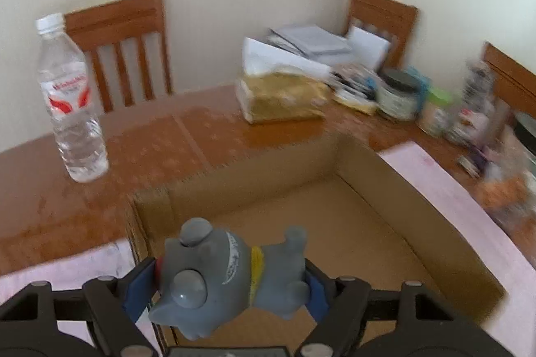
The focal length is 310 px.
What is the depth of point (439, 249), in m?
0.229
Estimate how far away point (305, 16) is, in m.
1.235
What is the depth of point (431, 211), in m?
0.232
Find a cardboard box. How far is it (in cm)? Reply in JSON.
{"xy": [372, 229], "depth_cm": 29.4}
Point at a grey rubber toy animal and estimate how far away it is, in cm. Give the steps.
Position in the image: (210, 275)
Opposite edges: (158, 275), (309, 289)
Span in the image = √((309 − 158)² + (289 − 275)²) = 152 px
Actual span ≈ 6.3 cm
Distance = focal length × actual span / span in the image = 310 × 6.3 / 152 = 12.8 cm
